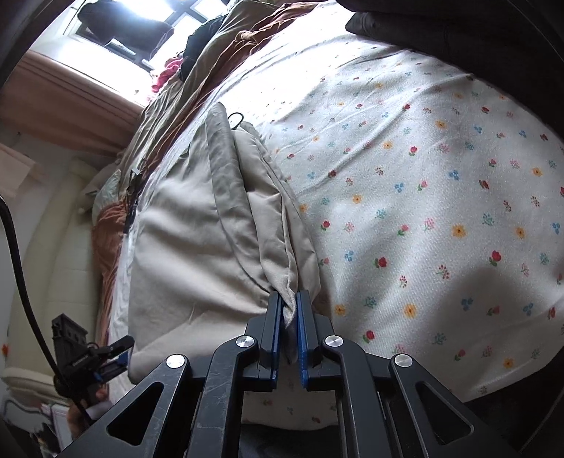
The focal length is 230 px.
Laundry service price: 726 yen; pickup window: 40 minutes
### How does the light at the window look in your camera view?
Very bright and overexposed

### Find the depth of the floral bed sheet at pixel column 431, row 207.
106 mm.

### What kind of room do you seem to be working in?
It looks like a bedroom with a bed in it.

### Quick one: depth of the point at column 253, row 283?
155 mm.

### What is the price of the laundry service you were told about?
The laundry service costs 726 yen.

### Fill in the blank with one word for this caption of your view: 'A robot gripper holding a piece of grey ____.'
Fabric

